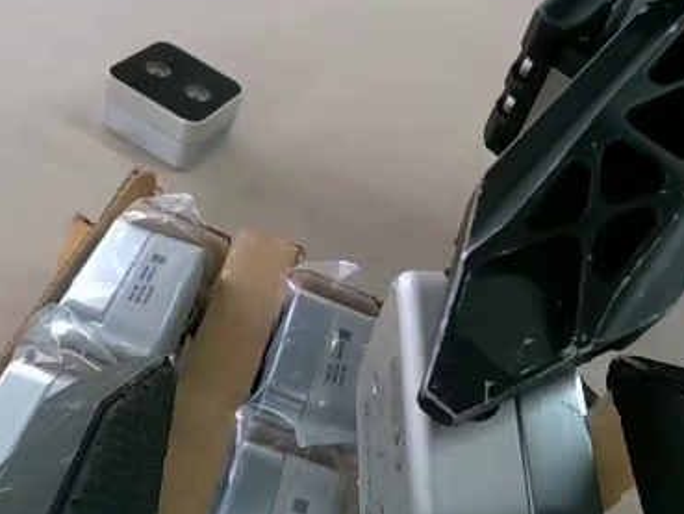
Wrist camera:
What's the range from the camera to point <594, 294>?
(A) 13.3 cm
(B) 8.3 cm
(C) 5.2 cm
B
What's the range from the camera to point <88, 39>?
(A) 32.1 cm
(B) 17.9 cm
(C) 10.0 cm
A
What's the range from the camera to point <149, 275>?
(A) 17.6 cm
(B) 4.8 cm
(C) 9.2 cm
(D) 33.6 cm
A
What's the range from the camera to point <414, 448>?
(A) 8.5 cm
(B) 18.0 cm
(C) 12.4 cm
A
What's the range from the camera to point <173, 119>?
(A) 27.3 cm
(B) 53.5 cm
A
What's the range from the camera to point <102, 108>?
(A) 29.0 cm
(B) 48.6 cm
A
